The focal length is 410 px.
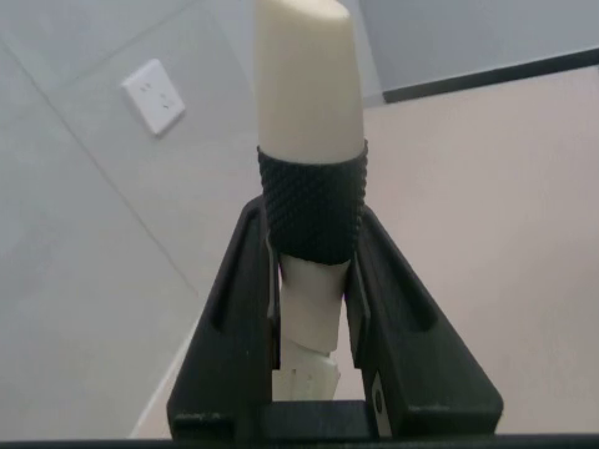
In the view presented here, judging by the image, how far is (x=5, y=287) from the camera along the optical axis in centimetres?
37.6

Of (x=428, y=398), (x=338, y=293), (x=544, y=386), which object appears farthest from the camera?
(x=544, y=386)

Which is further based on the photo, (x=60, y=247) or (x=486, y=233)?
(x=486, y=233)

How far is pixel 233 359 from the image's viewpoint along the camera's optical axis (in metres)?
0.068

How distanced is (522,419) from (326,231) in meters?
0.397

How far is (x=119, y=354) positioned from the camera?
49.2 centimetres

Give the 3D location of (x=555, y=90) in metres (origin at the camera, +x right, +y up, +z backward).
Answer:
(0.488, 0.256, -0.791)

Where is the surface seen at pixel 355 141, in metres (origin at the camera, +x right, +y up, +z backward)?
(0.010, 0.015, -0.073)

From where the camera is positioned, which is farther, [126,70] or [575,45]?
[575,45]

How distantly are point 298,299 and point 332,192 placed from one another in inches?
1.28

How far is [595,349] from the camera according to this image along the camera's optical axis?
1.323 ft

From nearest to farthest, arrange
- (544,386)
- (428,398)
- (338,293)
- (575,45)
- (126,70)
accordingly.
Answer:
(428,398) → (338,293) → (544,386) → (126,70) → (575,45)

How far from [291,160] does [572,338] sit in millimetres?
462

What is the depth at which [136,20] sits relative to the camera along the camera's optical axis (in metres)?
0.525

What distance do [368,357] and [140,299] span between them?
1.663 ft

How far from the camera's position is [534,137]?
2.304 ft

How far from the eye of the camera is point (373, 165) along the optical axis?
0.798m

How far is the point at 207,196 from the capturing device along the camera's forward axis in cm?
64.9

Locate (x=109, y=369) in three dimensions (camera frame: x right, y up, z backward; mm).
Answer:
(-235, -179, -478)

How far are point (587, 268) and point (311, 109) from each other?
0.528 m

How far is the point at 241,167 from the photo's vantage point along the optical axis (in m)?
0.739

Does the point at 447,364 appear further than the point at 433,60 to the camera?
No

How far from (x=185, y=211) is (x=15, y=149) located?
248mm
